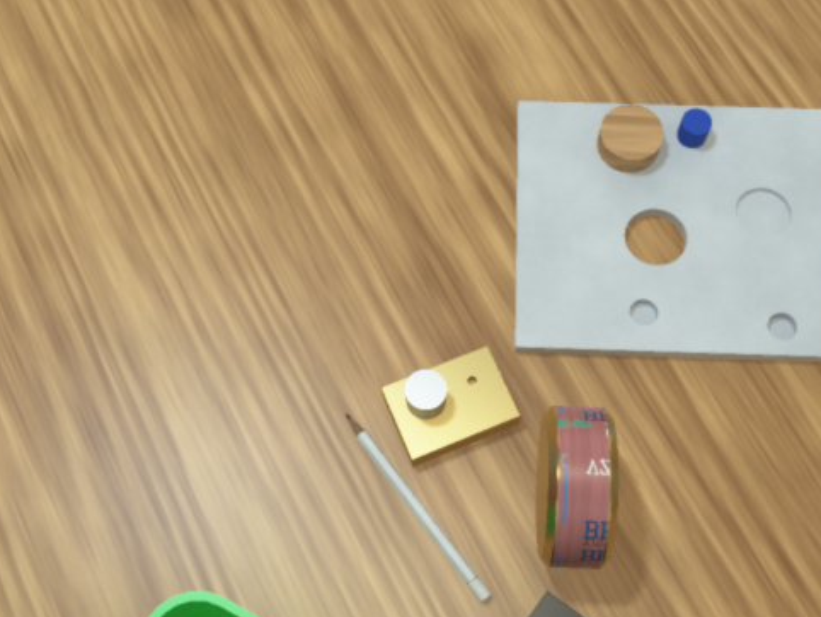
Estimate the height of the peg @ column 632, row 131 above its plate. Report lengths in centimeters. 1.6 cm
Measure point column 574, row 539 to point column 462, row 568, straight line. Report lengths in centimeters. 8.2 cm
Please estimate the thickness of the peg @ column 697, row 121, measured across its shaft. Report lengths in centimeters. 1.9 cm
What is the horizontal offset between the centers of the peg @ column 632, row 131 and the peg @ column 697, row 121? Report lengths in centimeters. 4.0 cm
